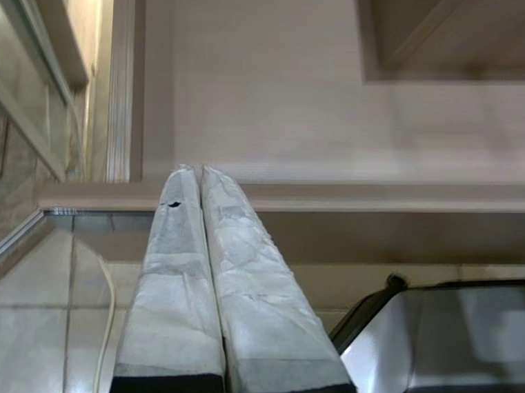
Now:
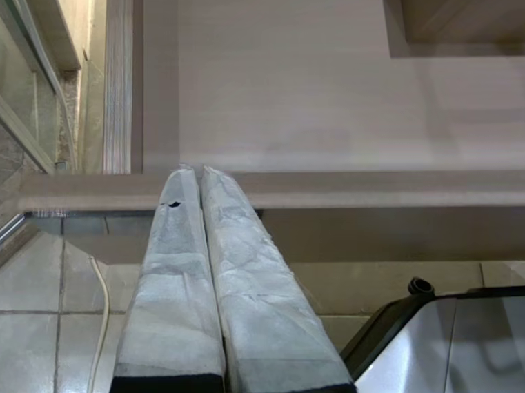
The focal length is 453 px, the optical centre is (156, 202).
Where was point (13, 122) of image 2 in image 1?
[29, 130]
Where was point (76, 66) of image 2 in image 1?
[85, 80]
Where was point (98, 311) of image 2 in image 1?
[105, 307]
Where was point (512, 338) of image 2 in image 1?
[472, 326]
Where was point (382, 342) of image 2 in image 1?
[354, 331]
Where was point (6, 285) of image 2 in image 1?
[20, 281]
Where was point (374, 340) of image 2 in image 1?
[351, 327]
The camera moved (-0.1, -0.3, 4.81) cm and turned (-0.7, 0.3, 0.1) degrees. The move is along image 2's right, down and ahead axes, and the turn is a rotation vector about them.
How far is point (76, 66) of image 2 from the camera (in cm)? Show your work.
In image 1: (85, 80)
Lens distortion: small
Without the rotation = (85, 80) rotated by (0.7, -0.3, -0.1) degrees = (82, 74)
Shift in y = 74 - 66 = 8 px, too small to triangulate
Estimated depth ≈ 58.3 cm
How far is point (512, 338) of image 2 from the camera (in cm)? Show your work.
In image 1: (472, 326)
Lens distortion: small
Without the rotation = (472, 326) rotated by (0.7, -0.3, -0.1) degrees = (468, 319)
Shift in x = 468 - 512 = -44 px
Pixels from centre = 468 - 156 = 312 px
Depth = (focal length × move right - pixels from centre × move ahead) / shift = (453 × (-0.1) - 312 × 4.81) / (-44) = (-45.3 - 1500.72) / (-44) = -1546.02 / (-44) = 35.1 cm
